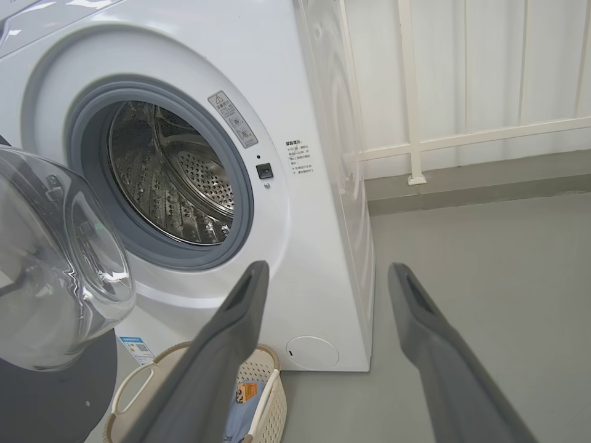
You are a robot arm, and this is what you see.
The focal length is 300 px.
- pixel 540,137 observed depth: 108.6 cm
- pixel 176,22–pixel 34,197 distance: 26.4 cm
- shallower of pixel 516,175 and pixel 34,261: pixel 34,261
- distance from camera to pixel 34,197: 36.9 cm
